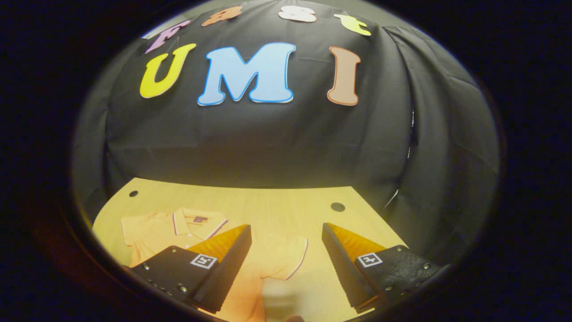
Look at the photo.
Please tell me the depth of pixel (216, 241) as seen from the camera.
Relative to the camera, pixel (216, 241) sits at a depth of 9.5 cm.

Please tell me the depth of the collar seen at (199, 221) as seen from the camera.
Relative to the camera, the collar seen at (199, 221) sits at a depth of 32.1 cm.

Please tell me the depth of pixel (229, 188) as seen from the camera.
Relative to the camera, pixel (229, 188) sits at a depth of 51.7 cm.

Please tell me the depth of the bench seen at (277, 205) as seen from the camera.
Relative to the camera, the bench seen at (277, 205) sits at a depth of 44.4 cm.

